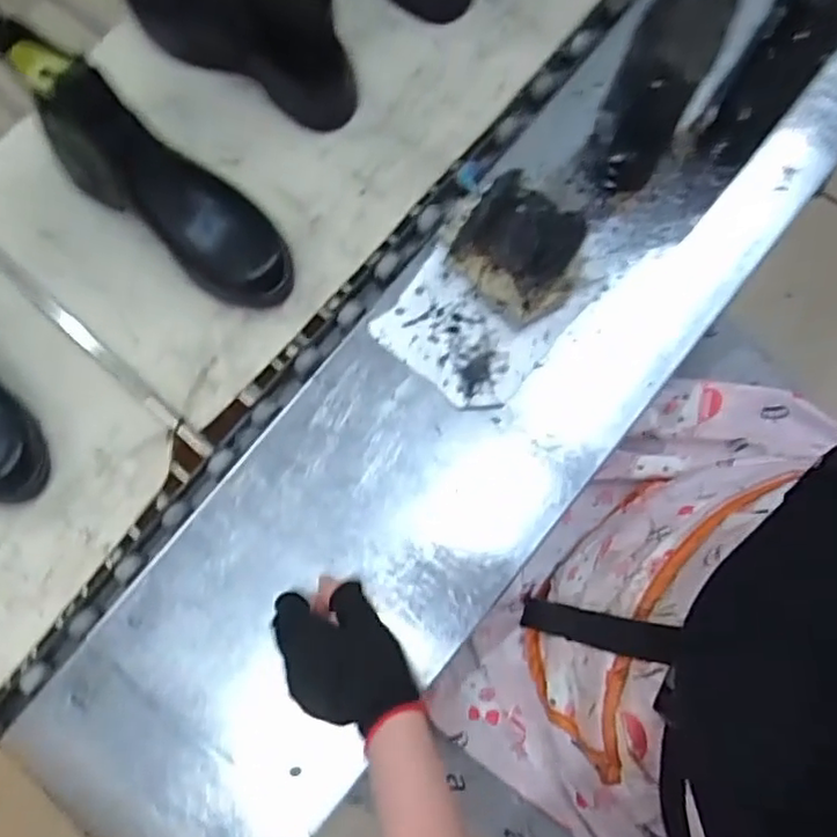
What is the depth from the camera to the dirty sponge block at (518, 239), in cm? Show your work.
Edges: (580, 211), (506, 318)
Real size parallel to the image plane ≈ 10.2 cm
Apparent size = √((580 − 506)² + (318 − 211)²) = 130 px
Focal length ≈ 710 px
Distance = focal length × real size / apparent size = 710 × 10.2 / 130 = 55.7 cm
